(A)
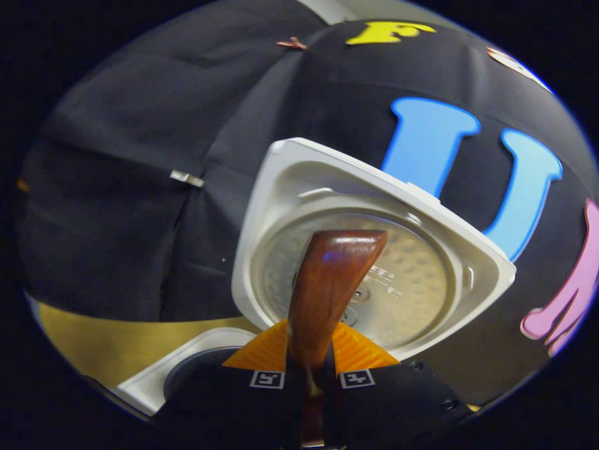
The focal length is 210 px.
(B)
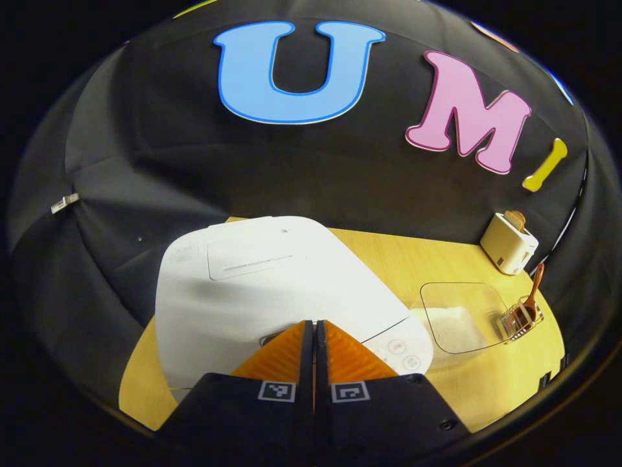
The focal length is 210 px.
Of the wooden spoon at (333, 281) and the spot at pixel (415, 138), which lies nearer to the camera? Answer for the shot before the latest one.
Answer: wooden spoon at (333, 281)
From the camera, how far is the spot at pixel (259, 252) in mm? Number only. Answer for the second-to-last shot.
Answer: 176
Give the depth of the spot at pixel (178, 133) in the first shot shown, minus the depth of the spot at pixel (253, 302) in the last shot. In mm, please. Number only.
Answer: 297
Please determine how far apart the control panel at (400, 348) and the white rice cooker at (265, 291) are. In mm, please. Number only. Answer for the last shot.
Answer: 123
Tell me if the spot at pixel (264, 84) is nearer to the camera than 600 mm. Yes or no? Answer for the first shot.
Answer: yes
